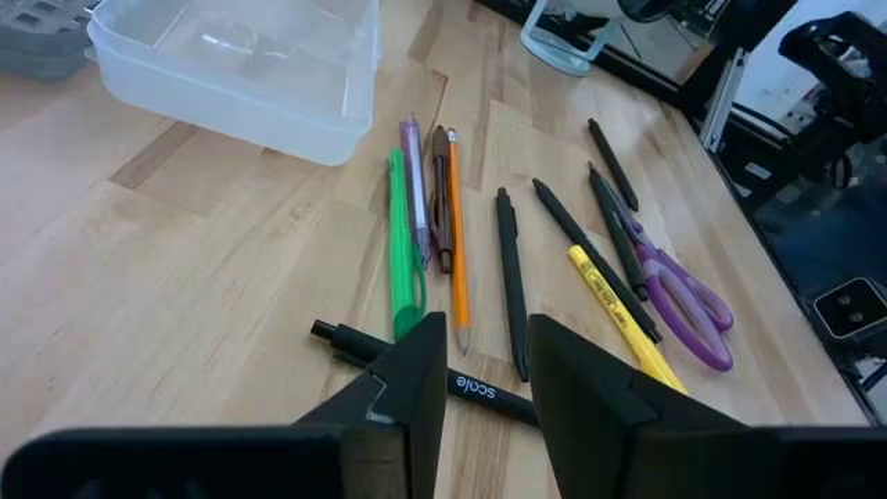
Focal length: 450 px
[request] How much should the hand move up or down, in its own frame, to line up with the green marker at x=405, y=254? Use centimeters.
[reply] Shift 2.8 cm down.
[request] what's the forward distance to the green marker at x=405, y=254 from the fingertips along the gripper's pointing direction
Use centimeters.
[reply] Around 13.6 cm to go.
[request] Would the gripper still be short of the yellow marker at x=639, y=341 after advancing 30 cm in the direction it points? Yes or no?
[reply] no
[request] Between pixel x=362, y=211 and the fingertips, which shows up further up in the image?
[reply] Pixel x=362, y=211 is further up in the image.
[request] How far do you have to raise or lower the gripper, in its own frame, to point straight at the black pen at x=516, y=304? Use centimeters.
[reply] It's 5.7 cm down in the gripper's frame.
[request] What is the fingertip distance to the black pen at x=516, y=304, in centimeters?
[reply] Close to 14.9 cm.
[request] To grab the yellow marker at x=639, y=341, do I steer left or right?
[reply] Right, as far as I can tell.
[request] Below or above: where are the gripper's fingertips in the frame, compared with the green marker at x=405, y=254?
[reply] The gripper's fingertips appear below the green marker at x=405, y=254 in the frame.
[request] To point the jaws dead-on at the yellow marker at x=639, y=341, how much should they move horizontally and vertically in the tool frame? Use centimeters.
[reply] It's 11.1 cm right and 9.2 cm down.
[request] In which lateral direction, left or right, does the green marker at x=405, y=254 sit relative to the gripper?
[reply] Left, judging by the image.
